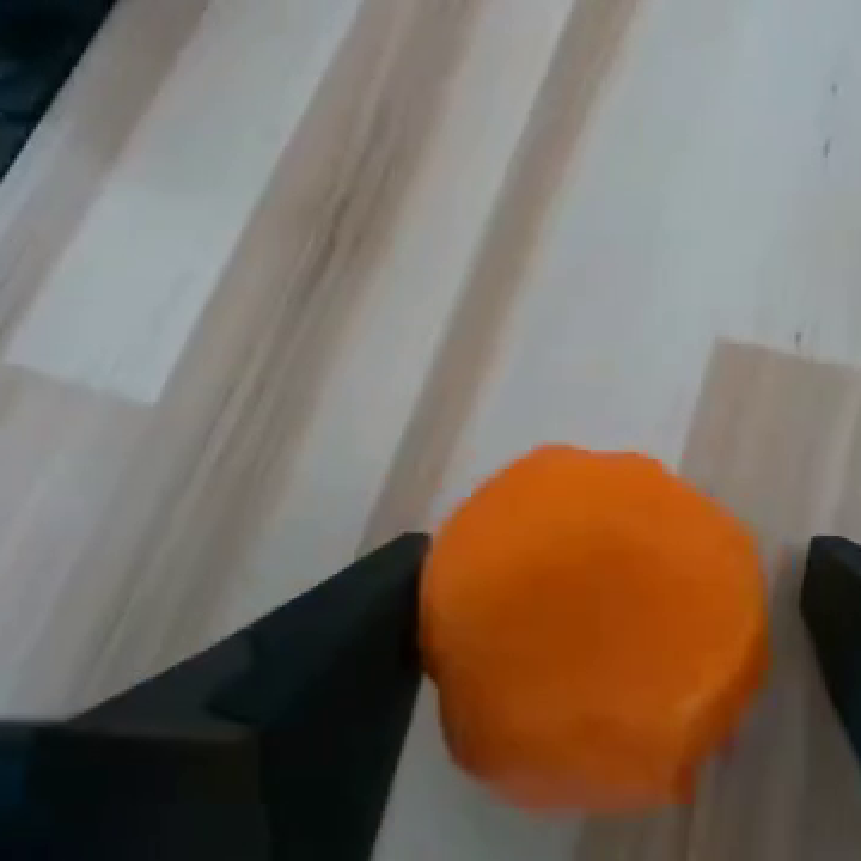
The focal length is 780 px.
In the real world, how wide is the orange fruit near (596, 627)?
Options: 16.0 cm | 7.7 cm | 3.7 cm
3.7 cm
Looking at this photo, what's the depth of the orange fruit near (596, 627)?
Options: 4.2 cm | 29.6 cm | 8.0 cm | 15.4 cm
8.0 cm
